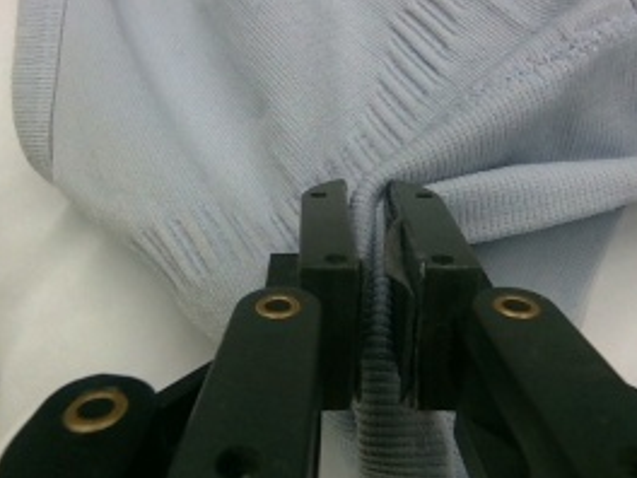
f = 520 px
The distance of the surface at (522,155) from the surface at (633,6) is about 1.8 in.
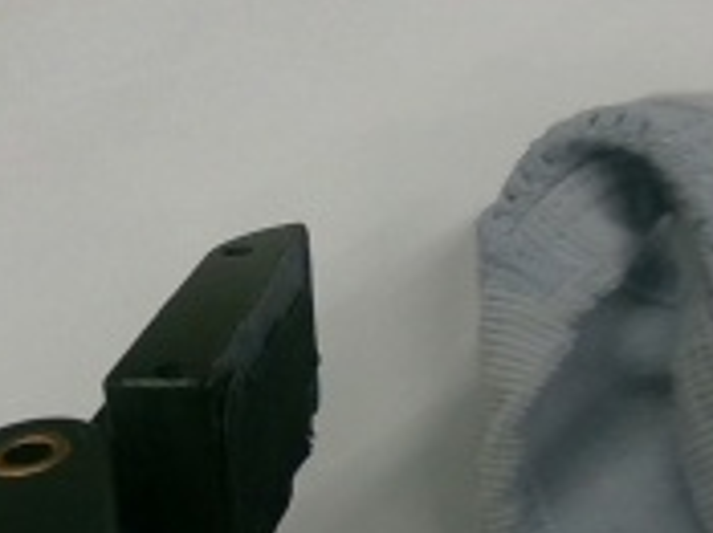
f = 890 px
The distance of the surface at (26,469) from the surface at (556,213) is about 2.6 in.
